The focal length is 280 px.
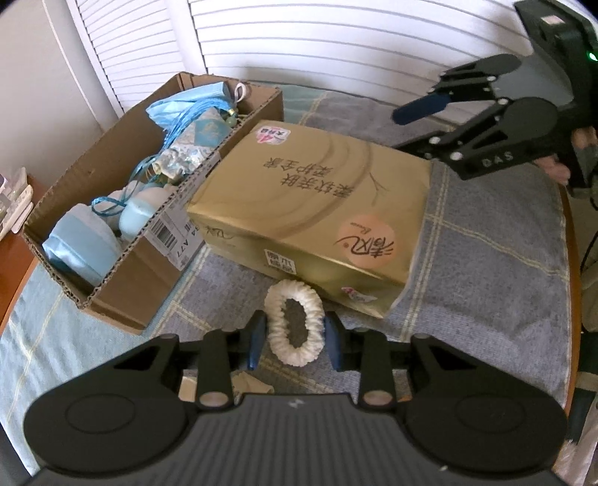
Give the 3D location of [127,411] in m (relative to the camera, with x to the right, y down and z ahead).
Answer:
(-0.039, 0.037, 0.048)

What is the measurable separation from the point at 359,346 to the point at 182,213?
133mm

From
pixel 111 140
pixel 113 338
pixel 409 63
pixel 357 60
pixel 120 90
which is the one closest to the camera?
pixel 113 338

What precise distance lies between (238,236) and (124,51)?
2.121 feet

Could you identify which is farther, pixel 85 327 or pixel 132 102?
pixel 132 102

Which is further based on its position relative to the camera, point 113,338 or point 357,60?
point 357,60

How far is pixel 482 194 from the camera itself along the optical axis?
0.213 meters

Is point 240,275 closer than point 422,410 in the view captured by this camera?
No

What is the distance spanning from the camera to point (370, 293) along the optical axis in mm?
140

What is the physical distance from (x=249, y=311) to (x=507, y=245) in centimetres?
21.6

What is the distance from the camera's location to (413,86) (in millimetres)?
270

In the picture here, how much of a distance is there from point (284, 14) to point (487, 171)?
0.301 metres

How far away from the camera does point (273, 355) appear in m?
0.167

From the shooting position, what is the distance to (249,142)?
17.6 centimetres

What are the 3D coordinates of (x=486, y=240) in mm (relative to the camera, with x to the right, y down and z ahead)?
(158, -10, 191)

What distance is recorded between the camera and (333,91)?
33.1 centimetres

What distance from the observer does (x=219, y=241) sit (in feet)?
0.593

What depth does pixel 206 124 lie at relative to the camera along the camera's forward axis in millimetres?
197

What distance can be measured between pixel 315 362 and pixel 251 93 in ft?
0.741

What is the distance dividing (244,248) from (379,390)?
122 millimetres

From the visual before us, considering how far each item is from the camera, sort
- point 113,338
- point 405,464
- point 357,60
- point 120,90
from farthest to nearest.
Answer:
point 120,90, point 357,60, point 113,338, point 405,464

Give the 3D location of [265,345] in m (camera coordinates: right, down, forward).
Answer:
(-0.019, 0.060, 0.170)

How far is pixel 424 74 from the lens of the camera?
25.0cm
